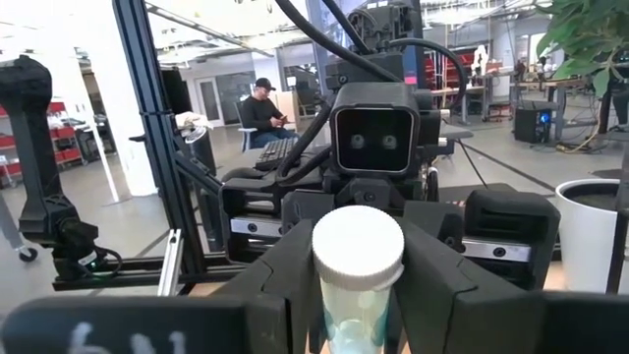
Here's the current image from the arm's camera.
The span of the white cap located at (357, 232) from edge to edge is 2.4 cm.
